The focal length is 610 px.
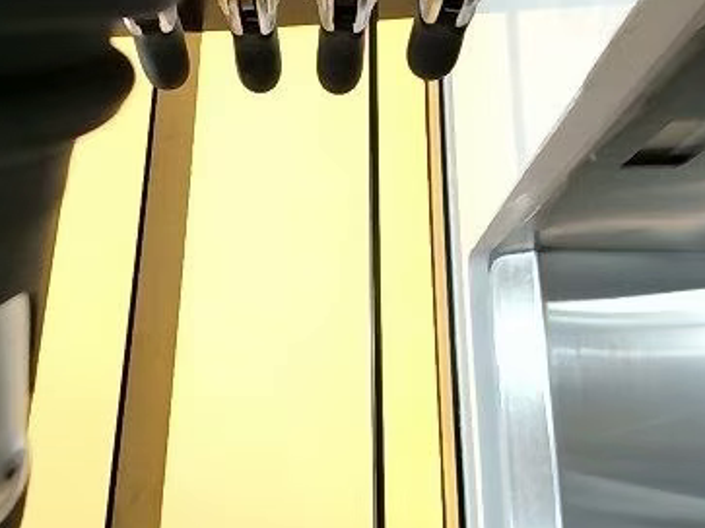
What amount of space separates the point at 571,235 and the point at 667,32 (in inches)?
10.01

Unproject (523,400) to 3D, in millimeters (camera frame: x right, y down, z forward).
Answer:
(113, 92, 447)

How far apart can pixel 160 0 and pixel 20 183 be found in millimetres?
25

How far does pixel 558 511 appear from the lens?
41.1cm

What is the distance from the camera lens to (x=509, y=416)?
0.45 metres

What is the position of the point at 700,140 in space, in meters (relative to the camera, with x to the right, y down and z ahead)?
(0.131, -0.048, 0.259)

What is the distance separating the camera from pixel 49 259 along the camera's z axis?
0.07 m

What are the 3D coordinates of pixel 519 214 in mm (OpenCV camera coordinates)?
(96, -29, 379)

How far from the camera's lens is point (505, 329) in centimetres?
47.0

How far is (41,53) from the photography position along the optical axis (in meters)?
0.06

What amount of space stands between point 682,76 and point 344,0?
11.6cm

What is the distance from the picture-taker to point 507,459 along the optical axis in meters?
0.44

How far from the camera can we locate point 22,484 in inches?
2.95

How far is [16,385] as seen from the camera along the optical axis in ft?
0.22

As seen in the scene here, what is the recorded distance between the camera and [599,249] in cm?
46.6

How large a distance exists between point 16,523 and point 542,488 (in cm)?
39.4

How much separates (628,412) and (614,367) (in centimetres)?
3.0
